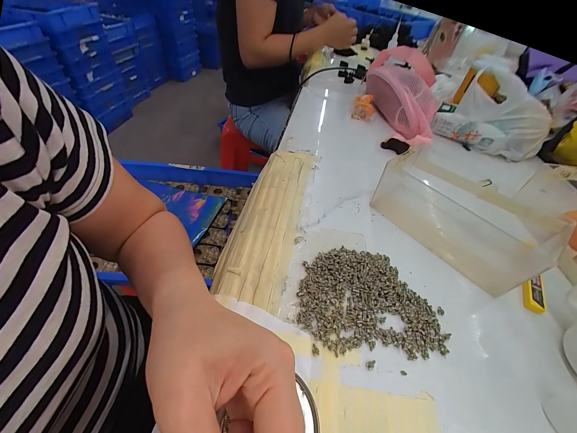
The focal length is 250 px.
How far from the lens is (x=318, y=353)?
0.691ft

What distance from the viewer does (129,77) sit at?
74.03 inches

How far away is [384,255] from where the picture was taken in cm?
28.7

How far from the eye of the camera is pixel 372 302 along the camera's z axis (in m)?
0.242

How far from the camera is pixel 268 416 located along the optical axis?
0.371ft

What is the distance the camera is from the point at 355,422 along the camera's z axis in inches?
7.17

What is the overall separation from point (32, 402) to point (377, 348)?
246 mm

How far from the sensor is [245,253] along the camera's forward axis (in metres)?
0.266

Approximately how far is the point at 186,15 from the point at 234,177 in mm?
2116

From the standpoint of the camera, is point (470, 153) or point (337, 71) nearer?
point (470, 153)

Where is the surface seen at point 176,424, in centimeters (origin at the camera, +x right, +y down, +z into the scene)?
(-4.9, 9.1, 10.8)

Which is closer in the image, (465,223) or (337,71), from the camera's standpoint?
(465,223)

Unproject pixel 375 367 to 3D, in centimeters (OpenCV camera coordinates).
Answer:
(7.3, 12.7, 20.8)

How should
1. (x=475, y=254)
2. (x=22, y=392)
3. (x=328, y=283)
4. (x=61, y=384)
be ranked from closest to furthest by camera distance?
(x=22, y=392), (x=61, y=384), (x=328, y=283), (x=475, y=254)

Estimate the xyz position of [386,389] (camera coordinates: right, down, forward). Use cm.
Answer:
(7.9, 14.0, 19.9)

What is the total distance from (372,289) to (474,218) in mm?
196

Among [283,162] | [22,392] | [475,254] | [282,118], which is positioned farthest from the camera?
[282,118]

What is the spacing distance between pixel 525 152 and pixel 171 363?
2.058ft

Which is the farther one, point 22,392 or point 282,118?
point 282,118

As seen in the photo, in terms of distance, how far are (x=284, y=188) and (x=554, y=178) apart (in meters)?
0.380

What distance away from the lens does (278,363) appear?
126mm

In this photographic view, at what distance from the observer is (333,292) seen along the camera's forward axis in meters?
0.247
